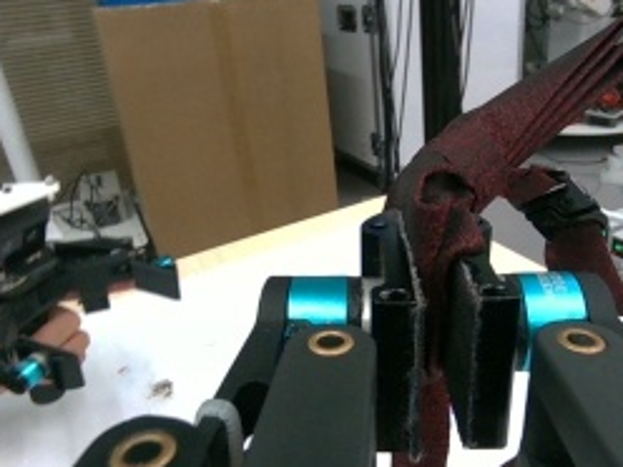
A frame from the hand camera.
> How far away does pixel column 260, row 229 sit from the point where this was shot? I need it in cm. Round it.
About 225 centimeters.
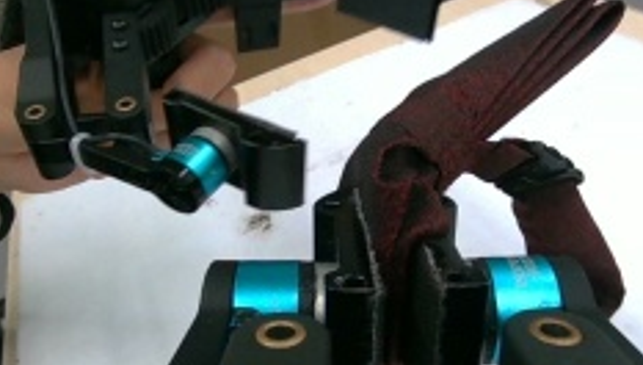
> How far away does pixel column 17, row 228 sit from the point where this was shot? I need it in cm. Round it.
About 48 centimeters.
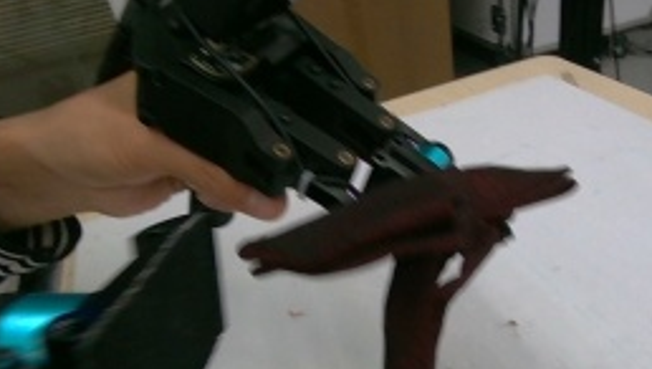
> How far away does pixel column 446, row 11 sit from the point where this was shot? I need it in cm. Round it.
About 205 centimeters.
